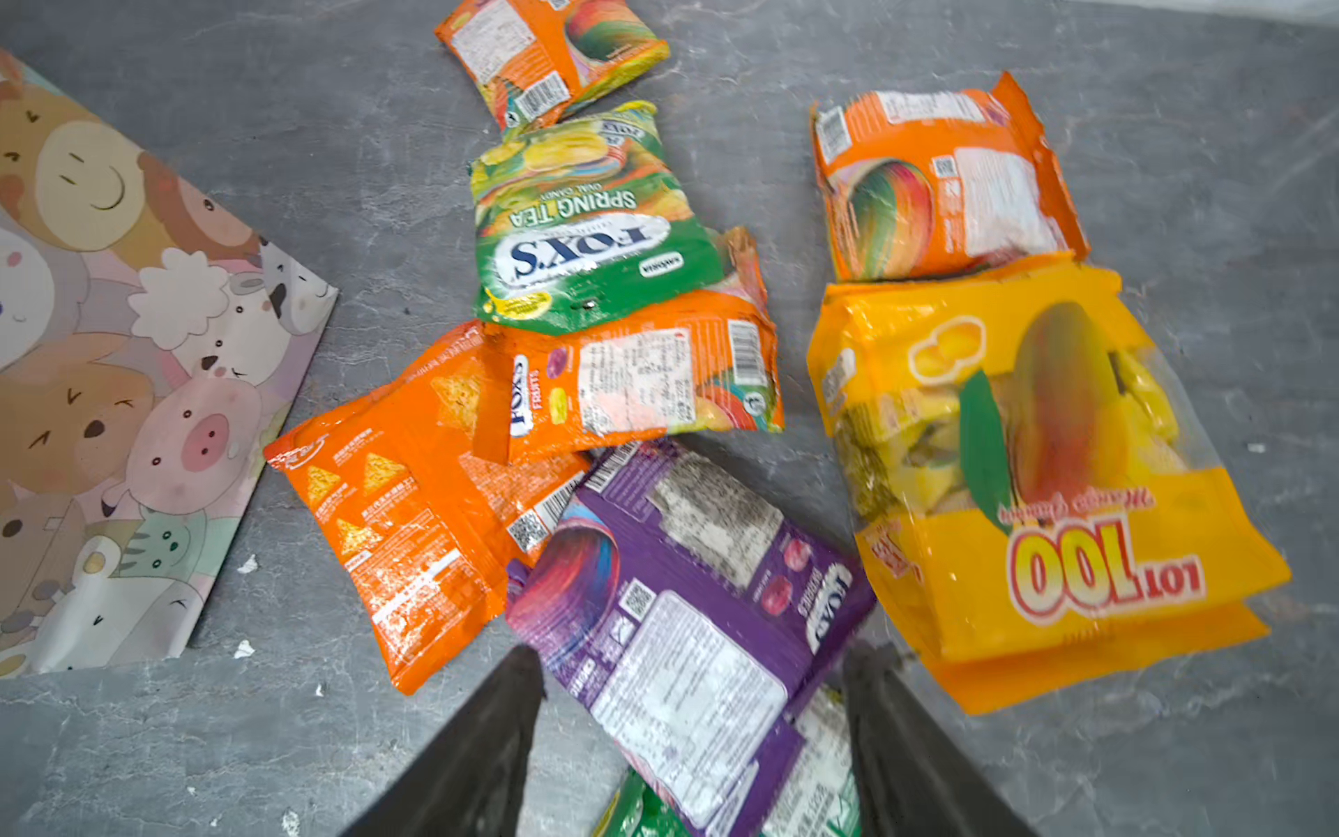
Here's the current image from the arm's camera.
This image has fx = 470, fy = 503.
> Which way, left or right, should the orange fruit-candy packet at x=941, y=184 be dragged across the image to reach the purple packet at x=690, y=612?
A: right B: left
B: left
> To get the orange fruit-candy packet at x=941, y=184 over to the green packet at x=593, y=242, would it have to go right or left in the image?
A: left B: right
A: left
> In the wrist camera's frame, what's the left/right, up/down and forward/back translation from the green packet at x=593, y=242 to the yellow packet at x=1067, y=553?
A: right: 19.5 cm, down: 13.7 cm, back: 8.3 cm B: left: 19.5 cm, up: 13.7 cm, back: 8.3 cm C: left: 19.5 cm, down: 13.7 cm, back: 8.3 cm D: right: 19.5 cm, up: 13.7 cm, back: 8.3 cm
A: right: 19.5 cm, down: 13.7 cm, back: 8.3 cm
